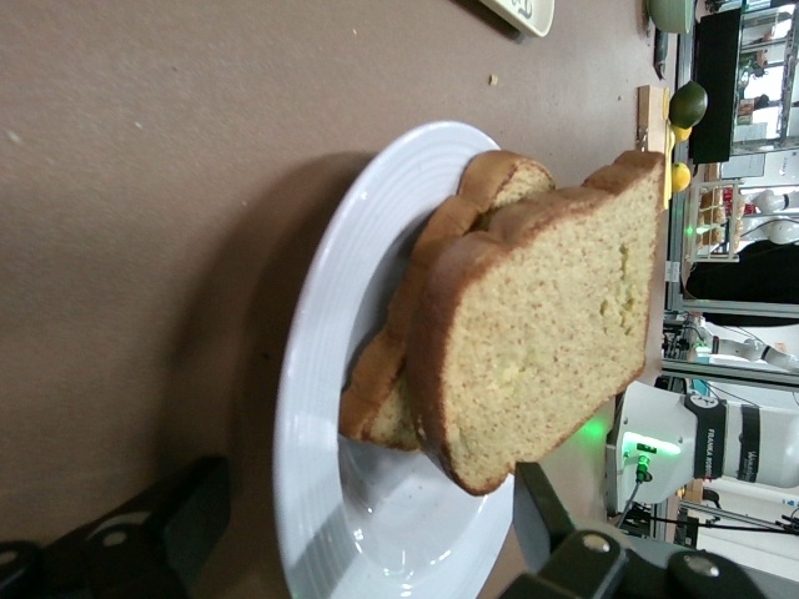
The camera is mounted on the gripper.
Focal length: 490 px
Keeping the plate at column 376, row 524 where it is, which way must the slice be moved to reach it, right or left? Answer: left
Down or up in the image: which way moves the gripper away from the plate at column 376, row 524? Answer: up
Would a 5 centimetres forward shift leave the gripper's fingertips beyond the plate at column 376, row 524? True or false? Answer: True
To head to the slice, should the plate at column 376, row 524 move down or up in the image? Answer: up
